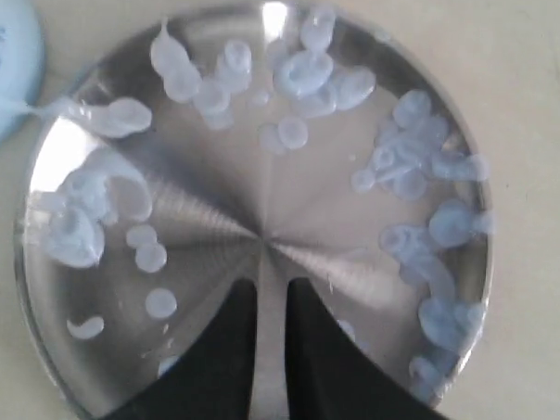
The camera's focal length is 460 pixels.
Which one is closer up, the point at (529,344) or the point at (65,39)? point at (65,39)
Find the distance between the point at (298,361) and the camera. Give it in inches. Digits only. 3.9
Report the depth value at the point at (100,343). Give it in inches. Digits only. 7.8
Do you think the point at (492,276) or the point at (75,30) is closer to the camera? point at (75,30)
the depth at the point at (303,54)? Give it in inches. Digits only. 7.7
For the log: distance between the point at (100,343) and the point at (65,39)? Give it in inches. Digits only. 5.0
